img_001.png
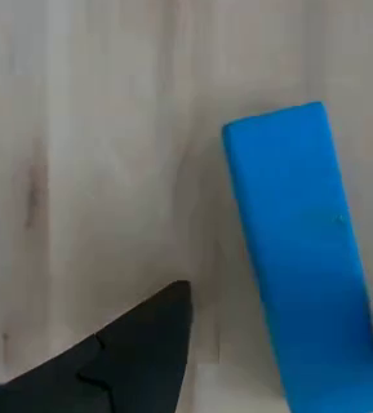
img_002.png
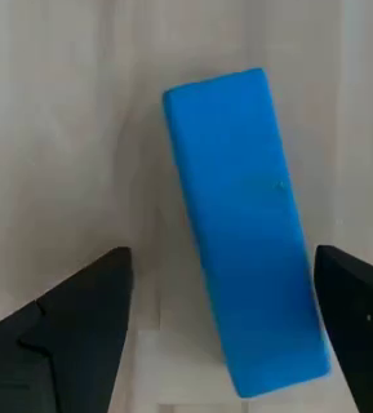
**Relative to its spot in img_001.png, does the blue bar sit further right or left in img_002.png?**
left

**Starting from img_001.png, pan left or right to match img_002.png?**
right

